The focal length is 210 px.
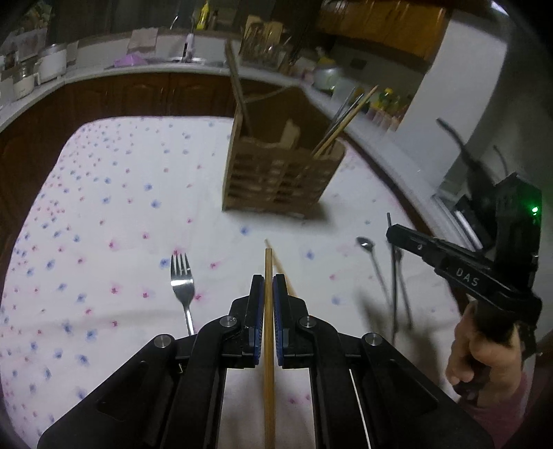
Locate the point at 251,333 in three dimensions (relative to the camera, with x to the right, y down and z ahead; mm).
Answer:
(-9, 39, 69)

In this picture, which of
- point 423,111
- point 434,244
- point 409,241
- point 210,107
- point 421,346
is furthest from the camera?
point 210,107

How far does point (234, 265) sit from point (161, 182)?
0.183 metres

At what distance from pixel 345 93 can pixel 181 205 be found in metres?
1.193

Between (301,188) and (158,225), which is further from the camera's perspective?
(301,188)

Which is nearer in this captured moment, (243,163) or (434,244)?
(434,244)

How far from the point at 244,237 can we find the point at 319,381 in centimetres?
24.4

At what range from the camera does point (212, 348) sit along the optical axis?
5.9 cm

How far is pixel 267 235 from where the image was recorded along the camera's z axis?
29.9 cm

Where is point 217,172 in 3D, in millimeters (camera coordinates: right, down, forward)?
(-102, -93, 359)

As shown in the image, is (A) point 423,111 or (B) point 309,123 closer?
(B) point 309,123

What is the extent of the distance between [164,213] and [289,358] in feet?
0.863

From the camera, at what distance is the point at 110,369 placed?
119 mm

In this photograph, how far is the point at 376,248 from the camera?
0.360 meters

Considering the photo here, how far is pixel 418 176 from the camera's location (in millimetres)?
626

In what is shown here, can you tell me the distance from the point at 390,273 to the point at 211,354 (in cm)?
35.4

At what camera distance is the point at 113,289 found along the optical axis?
0.570ft

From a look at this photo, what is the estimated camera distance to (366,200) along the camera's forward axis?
46.1cm

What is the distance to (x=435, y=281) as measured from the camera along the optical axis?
35.8cm

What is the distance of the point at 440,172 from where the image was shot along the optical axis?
0.655 m

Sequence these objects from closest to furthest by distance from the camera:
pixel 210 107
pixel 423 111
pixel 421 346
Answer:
pixel 421 346, pixel 423 111, pixel 210 107

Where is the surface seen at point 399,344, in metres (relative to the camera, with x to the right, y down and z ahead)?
(0.183, 0.173, 0.238)

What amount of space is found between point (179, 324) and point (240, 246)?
0.126m
